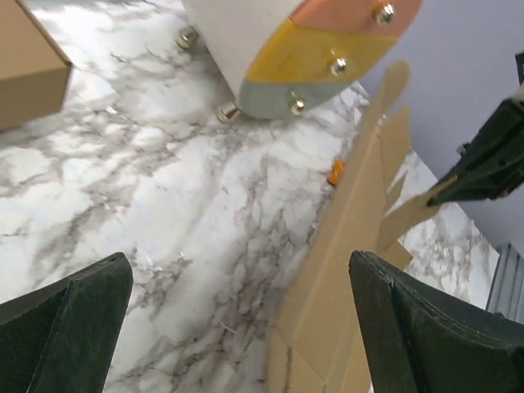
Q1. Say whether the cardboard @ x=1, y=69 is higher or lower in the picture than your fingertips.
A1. higher

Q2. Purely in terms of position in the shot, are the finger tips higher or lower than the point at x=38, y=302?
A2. higher

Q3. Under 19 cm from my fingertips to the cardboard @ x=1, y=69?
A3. no

